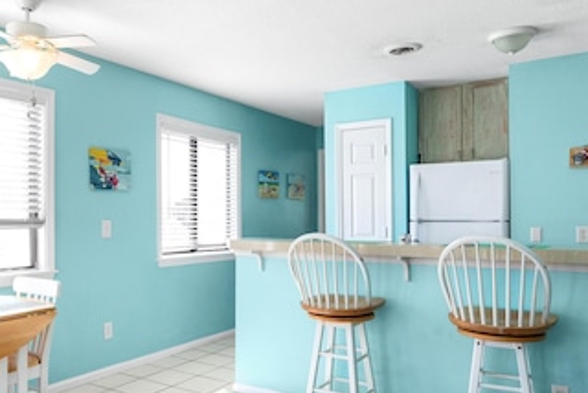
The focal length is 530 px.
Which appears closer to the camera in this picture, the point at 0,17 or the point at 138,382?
the point at 0,17

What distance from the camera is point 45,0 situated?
8.95ft

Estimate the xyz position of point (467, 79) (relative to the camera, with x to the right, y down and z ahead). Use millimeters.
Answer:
(1433, -984, 4899)

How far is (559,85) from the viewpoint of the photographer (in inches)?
167

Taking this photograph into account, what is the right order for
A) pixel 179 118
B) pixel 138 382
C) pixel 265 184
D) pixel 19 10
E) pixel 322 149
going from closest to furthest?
pixel 19 10
pixel 138 382
pixel 179 118
pixel 265 184
pixel 322 149

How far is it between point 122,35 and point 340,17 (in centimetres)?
136

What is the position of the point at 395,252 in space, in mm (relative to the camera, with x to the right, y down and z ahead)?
(504, 297, 2872)

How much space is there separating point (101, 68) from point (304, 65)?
5.03ft

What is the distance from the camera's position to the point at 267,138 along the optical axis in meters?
5.95

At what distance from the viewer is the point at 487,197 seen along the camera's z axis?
445 cm

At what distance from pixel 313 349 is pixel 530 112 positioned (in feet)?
8.35

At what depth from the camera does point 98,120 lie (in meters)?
3.75

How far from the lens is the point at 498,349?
9.06 ft

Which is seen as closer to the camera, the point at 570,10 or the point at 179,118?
the point at 570,10

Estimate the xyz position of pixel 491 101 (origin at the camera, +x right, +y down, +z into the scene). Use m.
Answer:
(1.62, -0.79, 4.89)

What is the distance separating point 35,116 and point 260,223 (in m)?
2.91

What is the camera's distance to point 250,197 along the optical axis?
5.62m

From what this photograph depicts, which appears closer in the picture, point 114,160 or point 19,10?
point 19,10

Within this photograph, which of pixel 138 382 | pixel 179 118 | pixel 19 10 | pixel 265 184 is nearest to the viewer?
pixel 19 10

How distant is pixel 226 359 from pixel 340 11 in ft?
9.08

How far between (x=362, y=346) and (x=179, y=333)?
2.02 metres

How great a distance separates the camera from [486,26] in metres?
3.55

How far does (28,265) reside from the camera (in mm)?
3312
